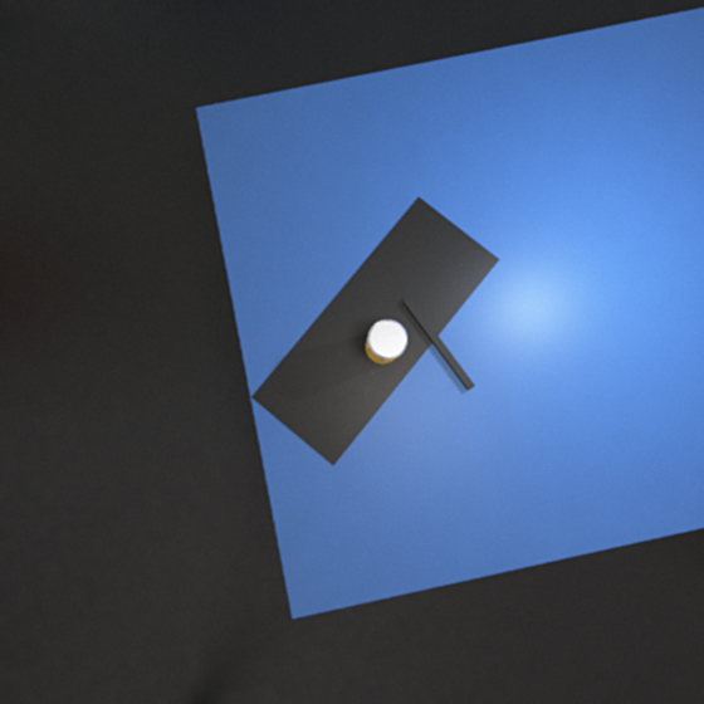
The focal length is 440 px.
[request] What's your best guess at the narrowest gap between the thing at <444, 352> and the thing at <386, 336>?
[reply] 5 centimetres
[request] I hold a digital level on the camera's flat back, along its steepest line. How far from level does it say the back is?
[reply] 6 degrees
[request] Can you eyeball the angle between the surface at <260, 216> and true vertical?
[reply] 90 degrees
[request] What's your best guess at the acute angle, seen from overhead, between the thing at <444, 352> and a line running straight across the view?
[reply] 54 degrees
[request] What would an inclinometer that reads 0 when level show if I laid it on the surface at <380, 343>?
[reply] 1 degree
